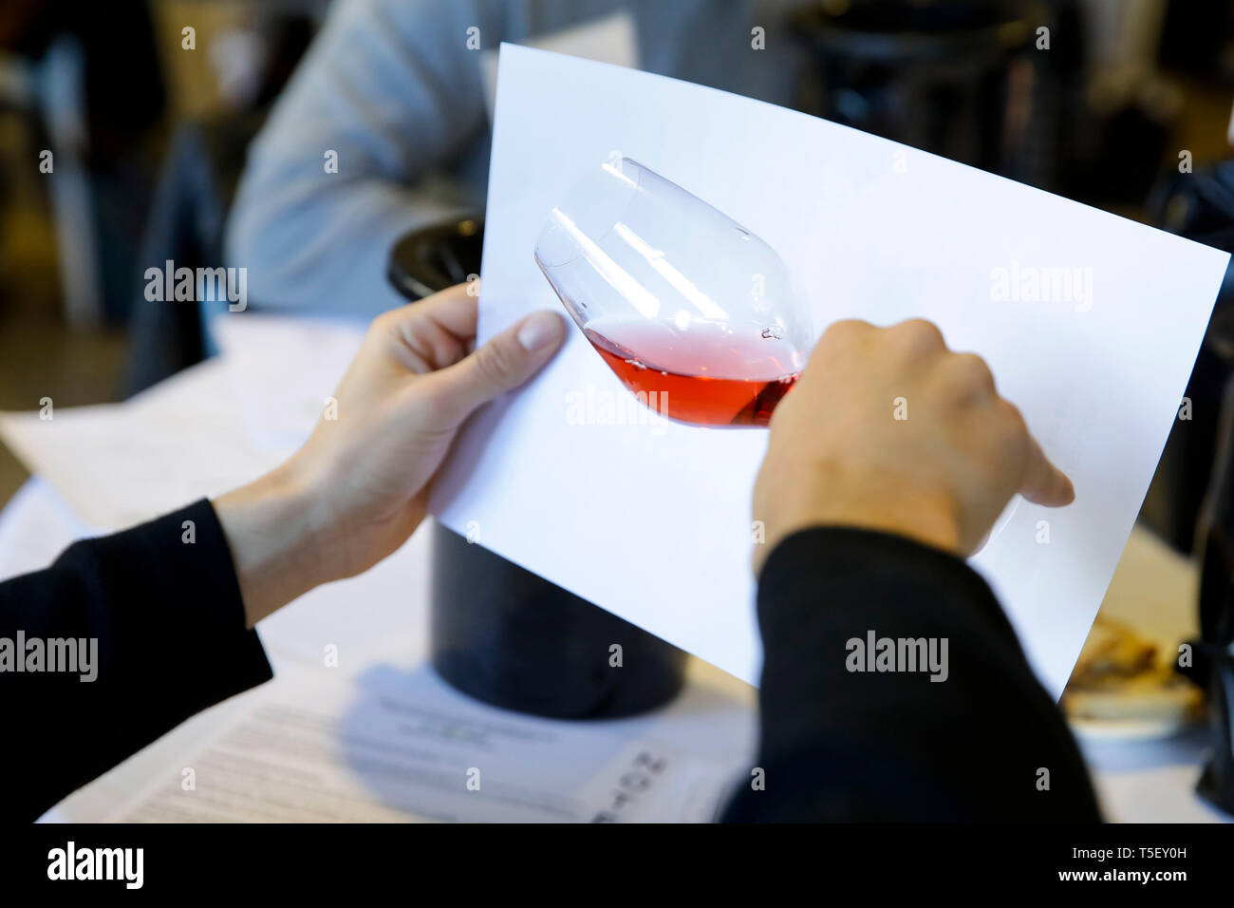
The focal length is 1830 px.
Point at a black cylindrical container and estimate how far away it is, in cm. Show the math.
Location: (514, 603)
Edges: (400, 239), (570, 718)
Apparent span = sqrt((570 - 400)^2 + (718 - 239)^2) = 508 px
Actual span: about 24.2 cm
Distance from the camera = focal length * actual span / apparent span = 1830 * 24.2 / 508 = 87.2 cm
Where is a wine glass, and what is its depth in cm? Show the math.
Location: (677, 296)
Edges: (568, 193), (780, 398)
Apparent span = sqrt((780 - 568)^2 + (398 - 193)^2) = 295 px
Actual span: about 11.6 cm
Distance from the camera = focal length * actual span / apparent span = 1830 * 11.6 / 295 = 72.0 cm
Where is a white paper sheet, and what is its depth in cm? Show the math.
Location: (846, 262)
Edges: (481, 330), (1185, 373)
Apparent span = sqrt((1185 - 481)^2 + (373 - 330)^2) = 705 px
Actual span: about 27.9 cm
Distance from the camera = focal length * actual span / apparent span = 1830 * 27.9 / 705 = 72.4 cm
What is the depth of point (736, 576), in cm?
77.6
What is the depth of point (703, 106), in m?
0.730
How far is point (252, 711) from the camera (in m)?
0.889
